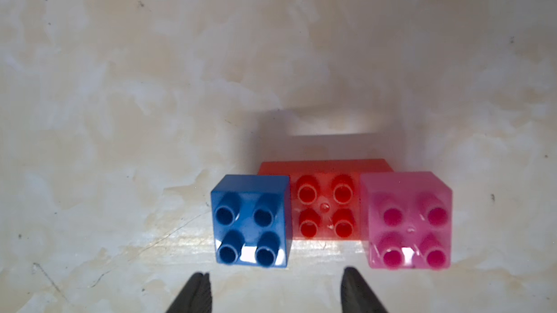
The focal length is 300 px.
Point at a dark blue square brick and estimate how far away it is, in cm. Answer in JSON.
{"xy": [250, 200], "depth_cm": 12.7}
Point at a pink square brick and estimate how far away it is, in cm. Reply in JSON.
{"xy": [407, 200], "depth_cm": 12.0}
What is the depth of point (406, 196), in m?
0.120
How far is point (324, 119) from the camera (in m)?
0.159
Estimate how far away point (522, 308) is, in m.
0.162
